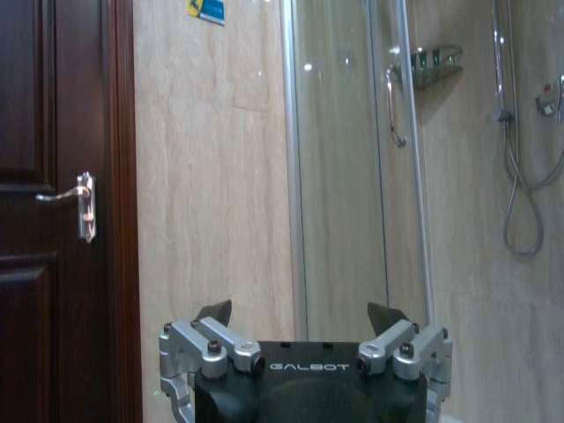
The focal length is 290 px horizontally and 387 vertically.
Which is closest to the camera between the spot at pixel (233, 197) and the spot at pixel (198, 364)? -> The spot at pixel (198, 364).
Which is closer to where the photo was taken from, the spot at pixel (500, 256) or the spot at pixel (373, 33)? -> The spot at pixel (373, 33).
Which has more distance from the camera: the spot at pixel (455, 113) or the spot at pixel (540, 74)? -> The spot at pixel (455, 113).
At what distance from the camera does the spot at pixel (290, 61) appear? -> 107.5 centimetres.
How far is the spot at pixel (198, 364) to the spot at pixel (233, 197)? -> 81.3 centimetres.
